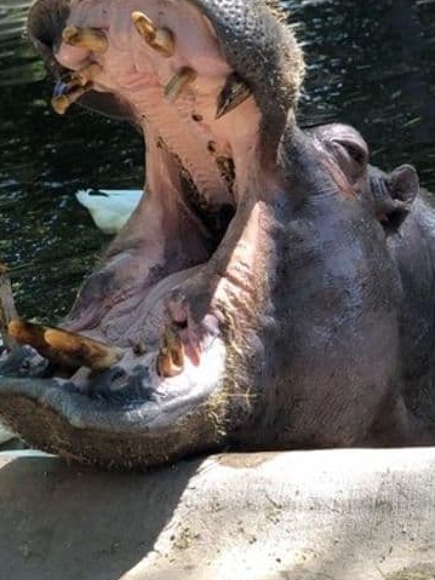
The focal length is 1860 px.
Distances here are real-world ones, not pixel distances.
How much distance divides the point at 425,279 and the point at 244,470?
58cm

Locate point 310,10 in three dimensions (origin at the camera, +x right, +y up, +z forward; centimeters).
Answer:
(48, 145, 962)

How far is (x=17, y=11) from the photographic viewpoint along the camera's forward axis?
11949mm

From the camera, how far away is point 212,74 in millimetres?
3284

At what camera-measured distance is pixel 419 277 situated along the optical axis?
361 centimetres

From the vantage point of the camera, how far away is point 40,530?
3.43 metres

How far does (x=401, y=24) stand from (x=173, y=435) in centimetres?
587

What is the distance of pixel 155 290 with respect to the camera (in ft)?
11.4

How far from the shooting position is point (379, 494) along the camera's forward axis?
319 centimetres

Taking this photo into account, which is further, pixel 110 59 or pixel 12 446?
pixel 12 446

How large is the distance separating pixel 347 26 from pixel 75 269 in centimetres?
327

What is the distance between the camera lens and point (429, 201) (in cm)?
375

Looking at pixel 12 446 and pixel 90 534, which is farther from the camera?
pixel 12 446

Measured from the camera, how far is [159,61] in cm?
332

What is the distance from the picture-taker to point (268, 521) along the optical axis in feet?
10.6

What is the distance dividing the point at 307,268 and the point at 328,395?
0.81 ft

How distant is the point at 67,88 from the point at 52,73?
136 mm

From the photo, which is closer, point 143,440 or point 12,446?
point 143,440

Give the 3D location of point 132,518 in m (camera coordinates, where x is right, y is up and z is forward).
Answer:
(-0.15, -0.41, 3.35)

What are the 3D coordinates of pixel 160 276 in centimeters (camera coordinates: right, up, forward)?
(-11, 3, 356)

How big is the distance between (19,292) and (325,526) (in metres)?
3.08
